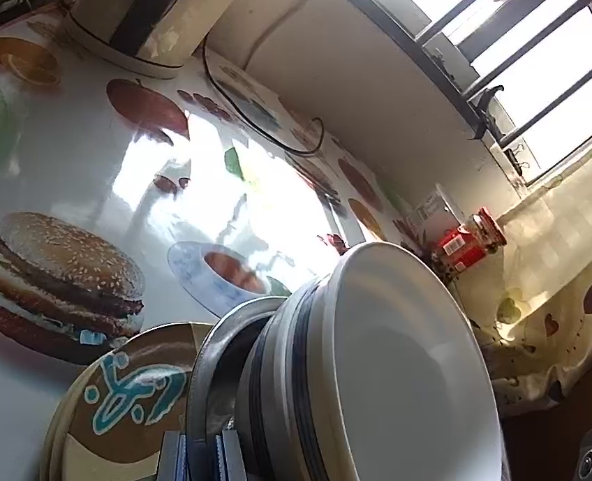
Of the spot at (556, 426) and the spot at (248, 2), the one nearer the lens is the spot at (248, 2).
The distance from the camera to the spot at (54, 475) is 0.11 m.
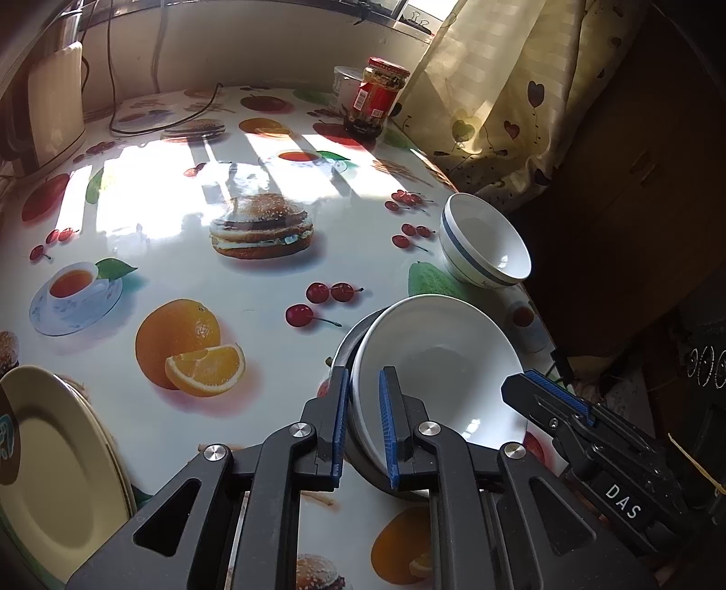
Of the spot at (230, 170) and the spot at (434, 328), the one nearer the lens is the spot at (434, 328).
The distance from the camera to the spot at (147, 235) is 0.18 m.
